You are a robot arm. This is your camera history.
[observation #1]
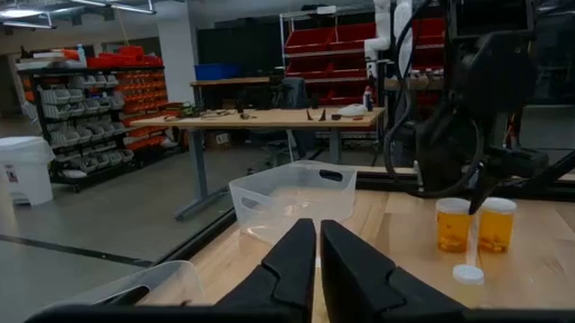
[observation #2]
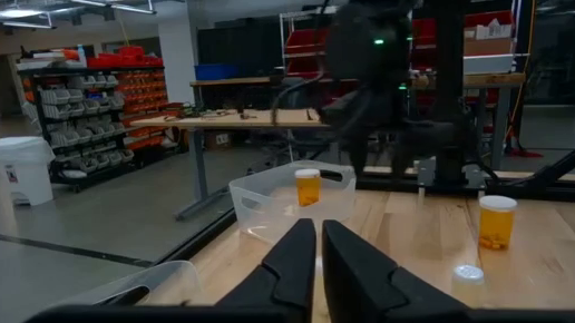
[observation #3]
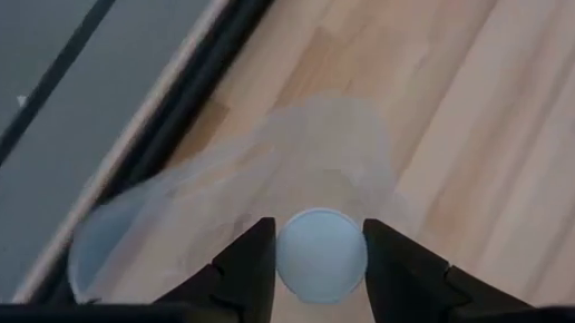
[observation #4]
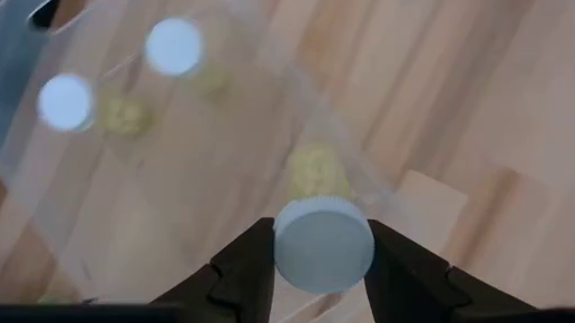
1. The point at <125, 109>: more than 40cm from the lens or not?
no
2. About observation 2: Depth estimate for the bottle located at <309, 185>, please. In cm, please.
67cm
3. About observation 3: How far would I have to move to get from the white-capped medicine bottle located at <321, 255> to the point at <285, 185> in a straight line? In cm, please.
12cm
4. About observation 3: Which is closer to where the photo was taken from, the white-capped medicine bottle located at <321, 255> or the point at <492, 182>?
the white-capped medicine bottle located at <321, 255>
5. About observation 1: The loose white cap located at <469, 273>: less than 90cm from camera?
yes
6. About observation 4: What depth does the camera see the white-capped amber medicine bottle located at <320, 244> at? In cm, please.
9cm
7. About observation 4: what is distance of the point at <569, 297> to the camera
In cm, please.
22cm
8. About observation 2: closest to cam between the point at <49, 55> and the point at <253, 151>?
the point at <49, 55>
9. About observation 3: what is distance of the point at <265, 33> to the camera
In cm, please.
25cm
